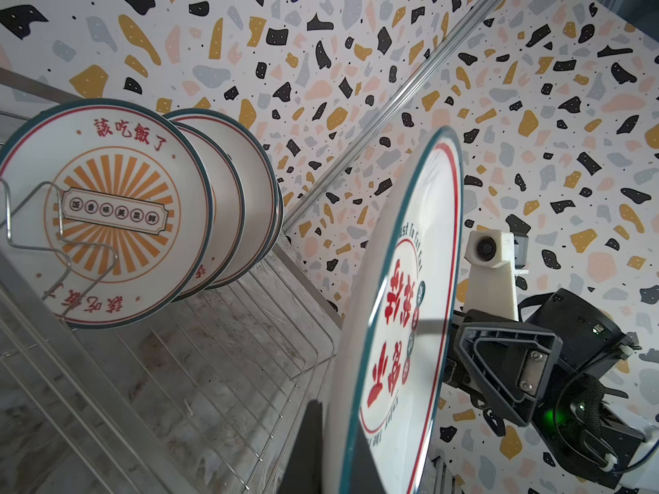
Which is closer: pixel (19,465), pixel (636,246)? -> Pixel (19,465).
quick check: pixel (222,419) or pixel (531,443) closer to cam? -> Pixel (222,419).
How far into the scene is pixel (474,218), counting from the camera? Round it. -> ~0.74 m.
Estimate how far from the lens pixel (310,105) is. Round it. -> ~0.68 m.
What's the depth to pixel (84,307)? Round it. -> ~0.23 m.
